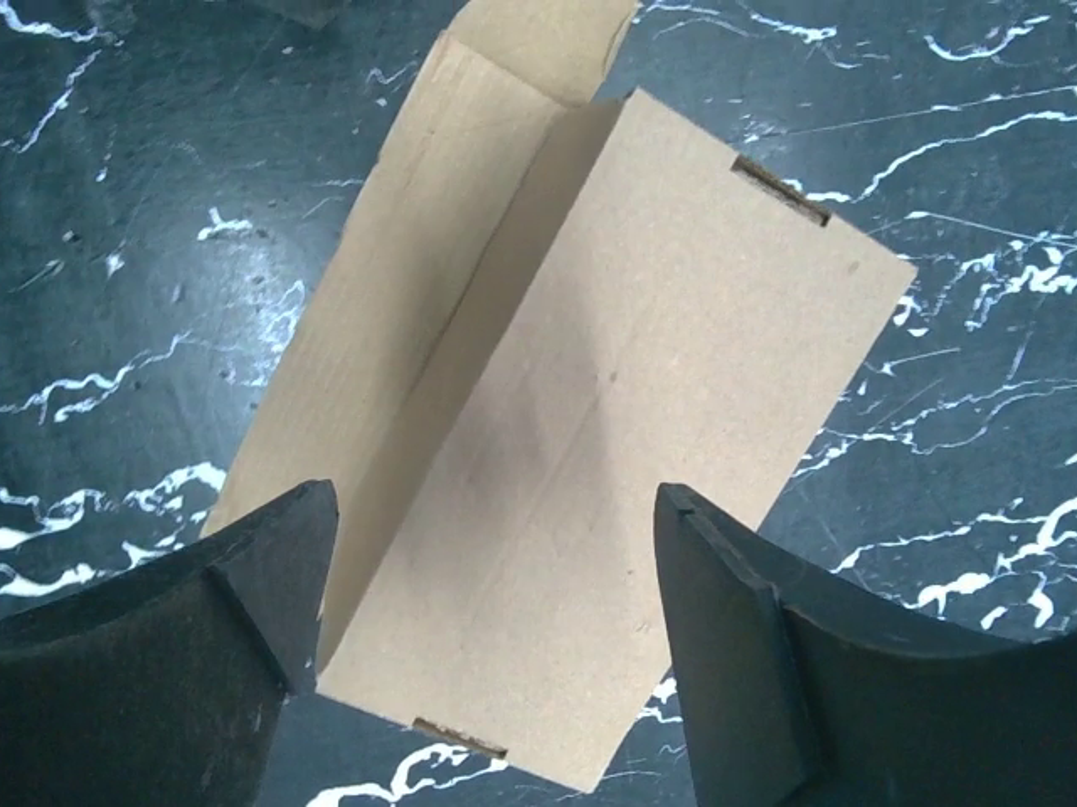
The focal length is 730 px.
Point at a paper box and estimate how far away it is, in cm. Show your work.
Pixel: (593, 320)
Opposite edges: (338, 698), (695, 127)
Size in the image = sqrt((695 - 338)^2 + (698 - 127)^2) = 673 px
Physical size: about 17.7 cm
Depth = focal length * physical size / size in the image = 730 * 17.7 / 673 = 19.2 cm
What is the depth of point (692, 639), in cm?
11.7
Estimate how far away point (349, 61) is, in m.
0.21
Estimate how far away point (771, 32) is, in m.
0.22
